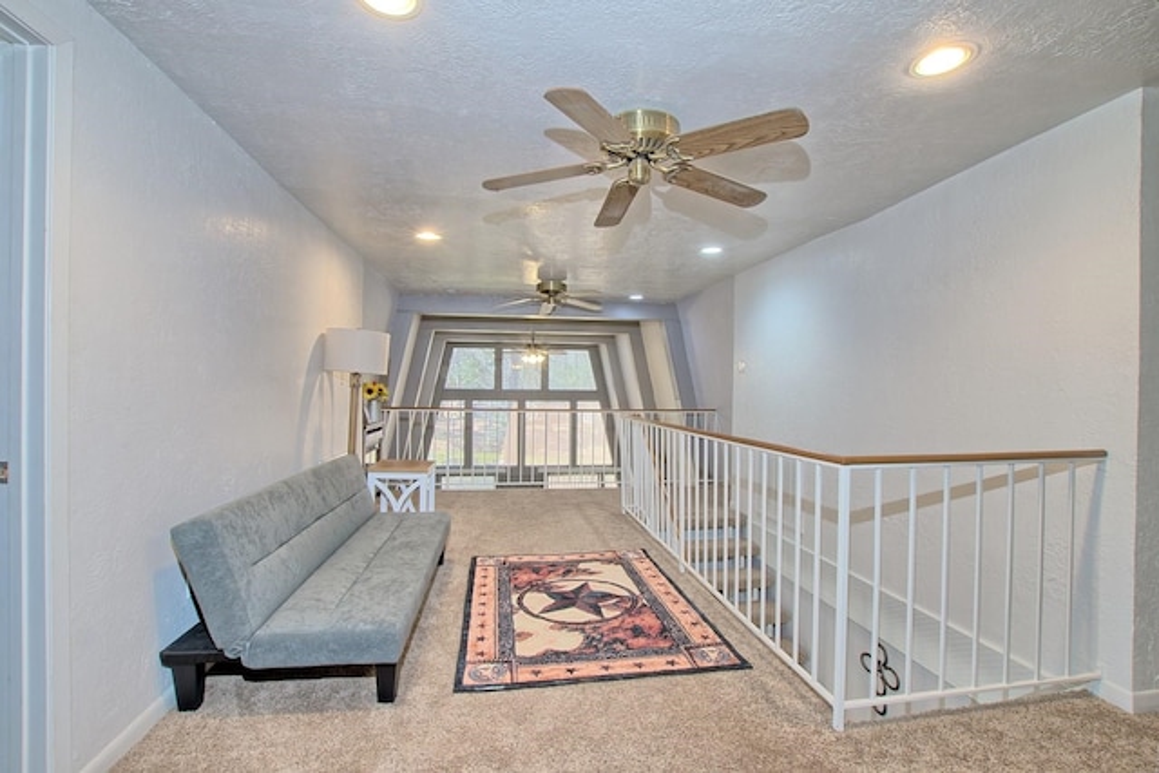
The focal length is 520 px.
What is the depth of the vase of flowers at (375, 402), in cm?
460.5
